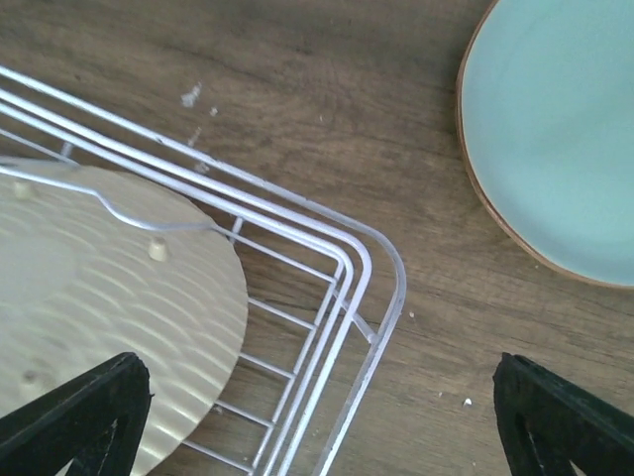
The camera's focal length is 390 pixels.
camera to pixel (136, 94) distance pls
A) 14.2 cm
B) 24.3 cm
B)
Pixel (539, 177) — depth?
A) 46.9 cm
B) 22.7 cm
B)
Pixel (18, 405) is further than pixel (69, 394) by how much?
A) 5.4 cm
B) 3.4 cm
A)
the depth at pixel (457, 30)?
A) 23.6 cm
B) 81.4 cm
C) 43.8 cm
A)
